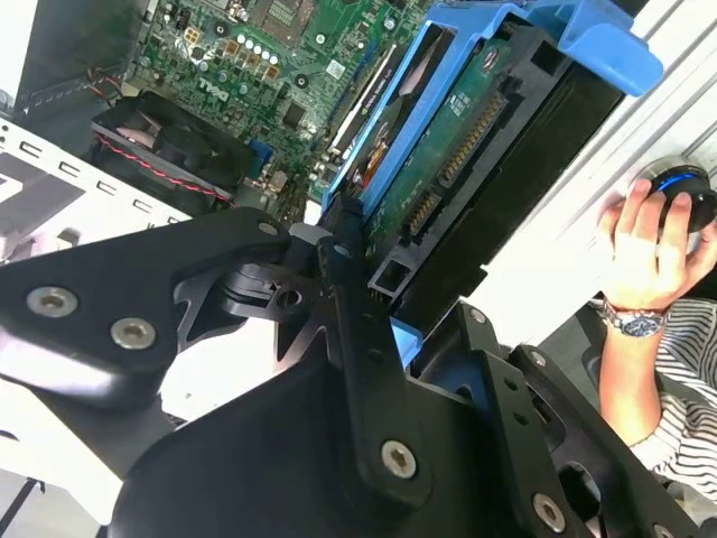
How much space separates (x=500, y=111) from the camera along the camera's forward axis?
106 millimetres

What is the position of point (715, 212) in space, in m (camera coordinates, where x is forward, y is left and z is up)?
(0.410, -0.335, 0.051)

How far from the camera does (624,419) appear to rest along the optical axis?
62.8 centimetres

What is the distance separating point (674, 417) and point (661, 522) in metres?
0.693

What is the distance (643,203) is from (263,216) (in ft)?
1.418

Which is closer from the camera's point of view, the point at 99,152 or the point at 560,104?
the point at 560,104

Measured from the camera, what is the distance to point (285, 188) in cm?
40.6

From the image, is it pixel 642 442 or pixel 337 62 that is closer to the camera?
pixel 337 62

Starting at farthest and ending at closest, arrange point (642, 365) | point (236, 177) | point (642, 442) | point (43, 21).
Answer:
point (642, 442) > point (642, 365) > point (236, 177) > point (43, 21)

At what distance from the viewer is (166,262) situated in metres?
0.083

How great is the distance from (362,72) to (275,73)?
0.073 meters

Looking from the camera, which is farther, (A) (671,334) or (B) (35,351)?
(A) (671,334)

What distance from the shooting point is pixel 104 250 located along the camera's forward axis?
78mm

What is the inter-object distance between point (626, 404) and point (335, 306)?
668 millimetres

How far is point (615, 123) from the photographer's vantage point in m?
0.419

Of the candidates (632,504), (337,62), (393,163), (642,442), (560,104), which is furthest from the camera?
(642,442)

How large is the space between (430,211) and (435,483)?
0.069 meters

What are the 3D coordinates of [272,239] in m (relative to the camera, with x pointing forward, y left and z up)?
(0.109, 0.021, 0.007)

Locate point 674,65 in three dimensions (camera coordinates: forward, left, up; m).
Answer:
(0.392, -0.285, 0.180)

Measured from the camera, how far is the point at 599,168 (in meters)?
0.443

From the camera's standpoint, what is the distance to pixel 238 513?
0.054 metres

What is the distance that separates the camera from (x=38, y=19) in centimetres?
23.4

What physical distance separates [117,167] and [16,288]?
0.769 ft
